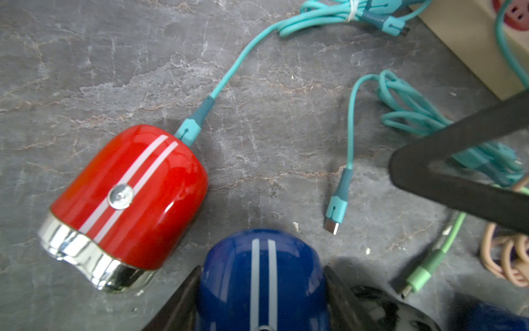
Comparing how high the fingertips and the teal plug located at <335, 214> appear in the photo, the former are lower.
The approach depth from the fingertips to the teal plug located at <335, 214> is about 2.7 cm.
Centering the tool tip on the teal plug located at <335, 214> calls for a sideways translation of 4.5 cm right.
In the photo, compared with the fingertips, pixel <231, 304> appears lower.
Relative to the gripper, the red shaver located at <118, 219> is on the left.
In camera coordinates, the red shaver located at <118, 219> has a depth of 8.0 cm.
